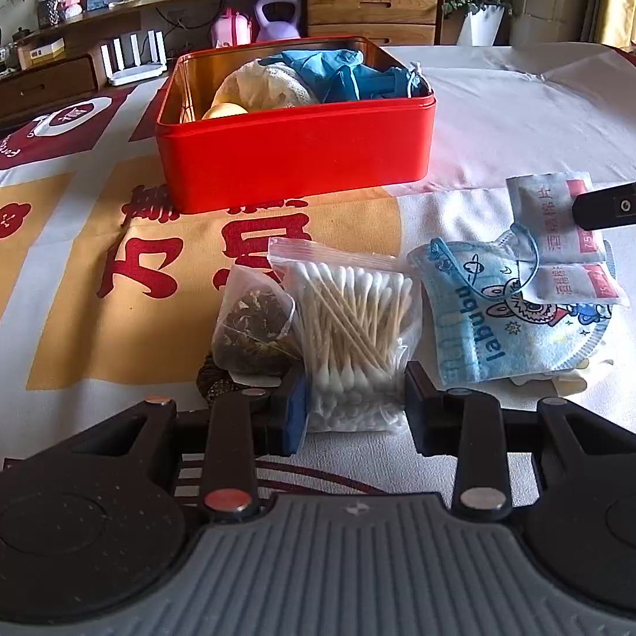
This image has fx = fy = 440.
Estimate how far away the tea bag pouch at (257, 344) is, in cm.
16.4
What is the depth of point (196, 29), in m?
1.536
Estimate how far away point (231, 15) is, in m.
1.351
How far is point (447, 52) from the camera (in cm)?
54.9
